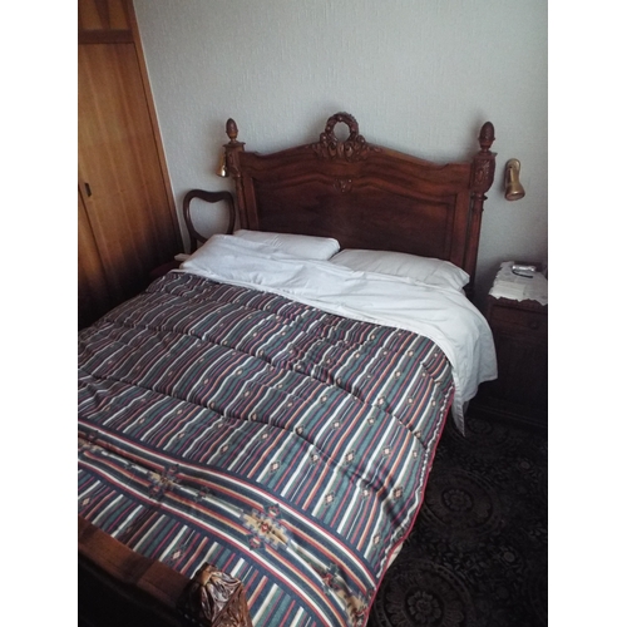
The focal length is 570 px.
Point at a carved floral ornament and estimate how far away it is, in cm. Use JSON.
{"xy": [344, 147], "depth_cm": 282.0}
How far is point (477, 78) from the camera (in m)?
2.555
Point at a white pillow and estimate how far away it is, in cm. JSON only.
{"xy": [404, 266], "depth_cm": 271.7}
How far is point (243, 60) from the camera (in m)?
3.038
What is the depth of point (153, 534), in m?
1.702
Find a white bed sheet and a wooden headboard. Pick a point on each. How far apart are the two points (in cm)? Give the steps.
White bed sheet: pixel (361, 301), depth ~ 254.3 cm
Wooden headboard: pixel (365, 193), depth ~ 287.2 cm
Offset across the image ~ 54.8 cm
Depth offset = 287.2 - 254.3 = 32.9 cm
Distance = sqrt(offset across the image**2 + depth offset**2) = sqrt(54.8**2 + 32.9**2) = 63.9 cm
